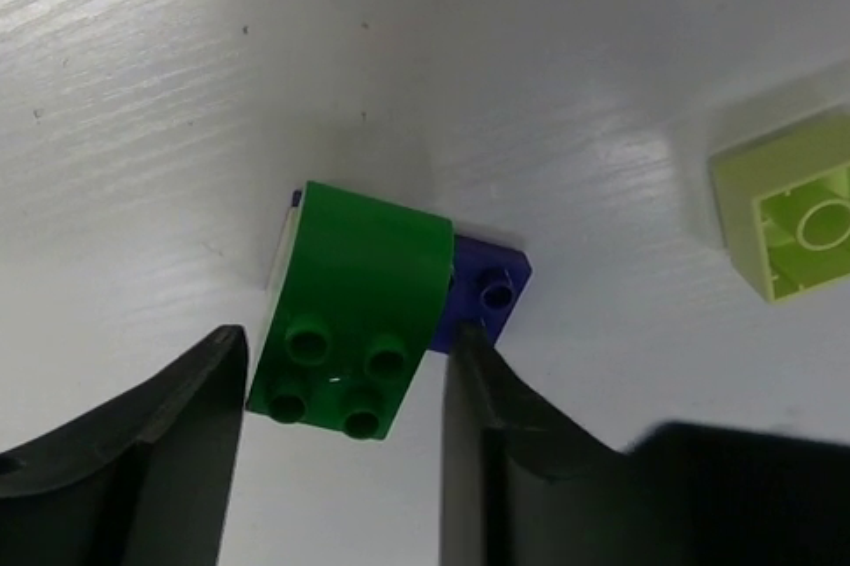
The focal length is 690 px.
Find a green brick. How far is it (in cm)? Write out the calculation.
Position in the image: (808, 197)
Edges: (791, 130), (842, 277)
Size in pixels = √((842 - 791)² + (277 - 130)²) = 156 px
Actual size ≈ 3.7 cm
Depth = focal length · actual size / size in pixels = 690 · 3.7 / 156 = 16.4 cm
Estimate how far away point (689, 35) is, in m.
0.154
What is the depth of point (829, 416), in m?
0.213
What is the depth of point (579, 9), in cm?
15.1
